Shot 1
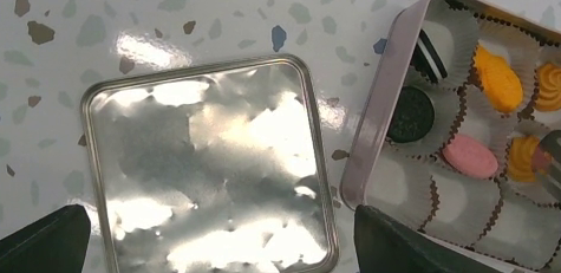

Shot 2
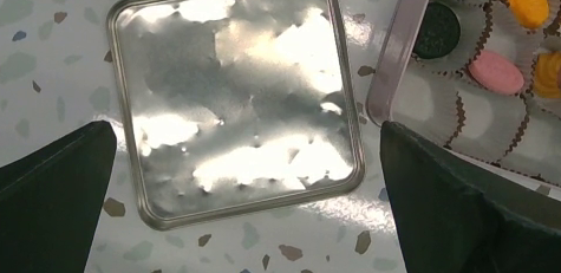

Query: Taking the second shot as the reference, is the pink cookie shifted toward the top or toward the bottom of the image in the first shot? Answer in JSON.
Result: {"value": "toward the bottom"}
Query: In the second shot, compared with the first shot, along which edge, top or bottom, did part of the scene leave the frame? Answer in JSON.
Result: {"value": "top"}
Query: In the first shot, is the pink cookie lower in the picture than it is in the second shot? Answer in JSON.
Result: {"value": "yes"}
